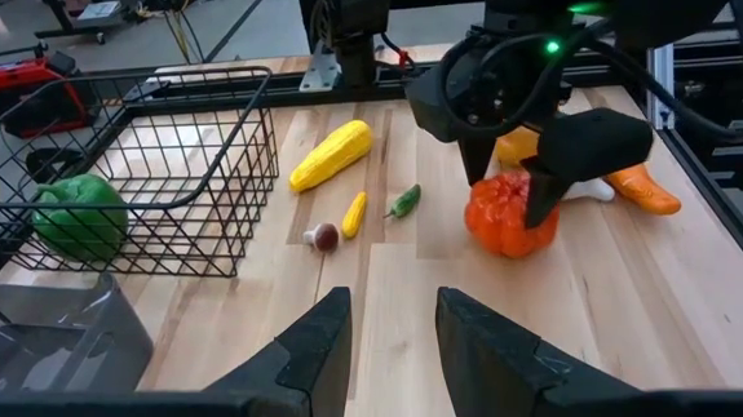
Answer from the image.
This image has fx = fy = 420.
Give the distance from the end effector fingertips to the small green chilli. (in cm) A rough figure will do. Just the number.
32
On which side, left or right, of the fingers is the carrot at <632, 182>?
right
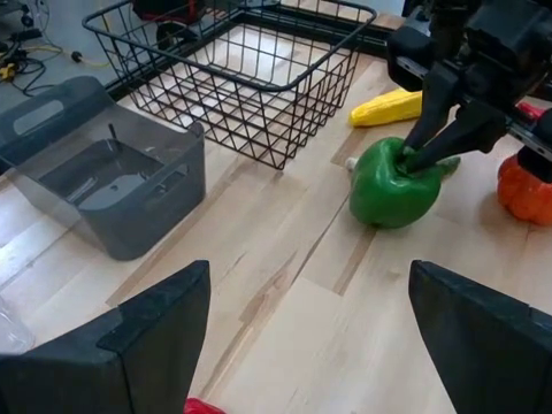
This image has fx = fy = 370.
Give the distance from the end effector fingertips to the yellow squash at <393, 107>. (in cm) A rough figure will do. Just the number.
42
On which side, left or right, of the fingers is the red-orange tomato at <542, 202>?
right
